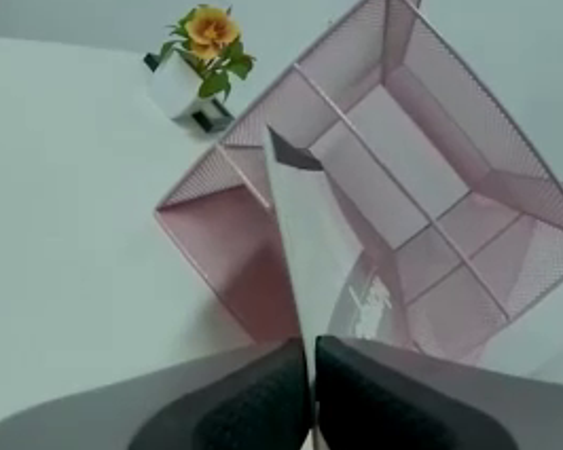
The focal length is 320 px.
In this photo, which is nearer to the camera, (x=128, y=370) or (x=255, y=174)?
(x=128, y=370)

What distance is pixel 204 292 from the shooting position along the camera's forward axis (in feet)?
0.786

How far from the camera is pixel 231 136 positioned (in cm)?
21.2

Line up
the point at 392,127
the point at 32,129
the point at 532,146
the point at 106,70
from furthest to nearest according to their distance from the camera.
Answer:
the point at 392,127 → the point at 106,70 → the point at 32,129 → the point at 532,146

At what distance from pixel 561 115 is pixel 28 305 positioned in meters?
0.825

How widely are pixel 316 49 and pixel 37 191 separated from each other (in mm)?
202

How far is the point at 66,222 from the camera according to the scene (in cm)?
18.8

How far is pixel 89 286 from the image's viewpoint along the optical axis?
176 mm

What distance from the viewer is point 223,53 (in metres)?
0.323

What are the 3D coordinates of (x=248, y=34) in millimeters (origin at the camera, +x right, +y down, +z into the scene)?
(-65, -344, 520)

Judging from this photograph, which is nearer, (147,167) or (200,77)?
(147,167)

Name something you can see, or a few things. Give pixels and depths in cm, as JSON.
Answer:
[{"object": "shared desk organizer", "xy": [426, 151], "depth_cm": 45.2}]

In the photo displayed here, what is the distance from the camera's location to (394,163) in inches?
18.82

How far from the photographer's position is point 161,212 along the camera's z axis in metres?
0.252

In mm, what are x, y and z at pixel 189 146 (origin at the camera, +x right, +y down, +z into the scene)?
(-112, -93, 372)

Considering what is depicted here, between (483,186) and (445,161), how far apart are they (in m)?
0.081

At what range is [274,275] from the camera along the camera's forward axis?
1.044ft

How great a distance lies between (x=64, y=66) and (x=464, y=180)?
53.4 centimetres
